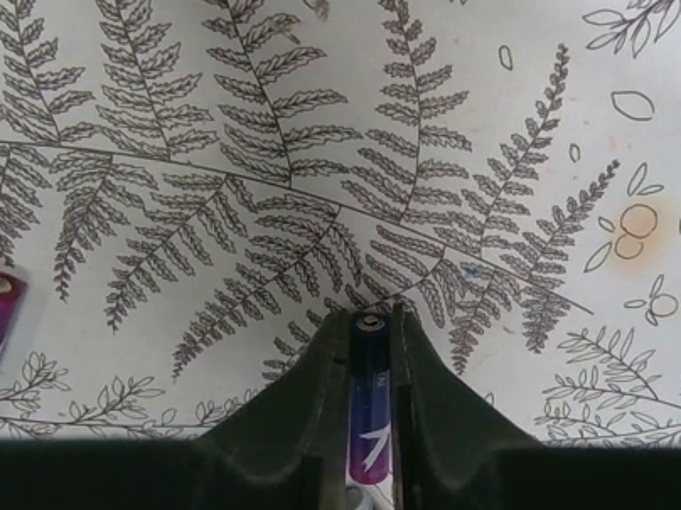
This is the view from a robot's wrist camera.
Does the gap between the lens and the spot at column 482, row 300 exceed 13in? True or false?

false

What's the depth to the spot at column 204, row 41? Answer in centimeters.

12.6cm

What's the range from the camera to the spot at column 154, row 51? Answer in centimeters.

12.6cm

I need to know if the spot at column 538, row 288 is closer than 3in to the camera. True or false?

false

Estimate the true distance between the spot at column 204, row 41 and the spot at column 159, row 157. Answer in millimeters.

25mm

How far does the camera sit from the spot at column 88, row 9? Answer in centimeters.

12.3cm

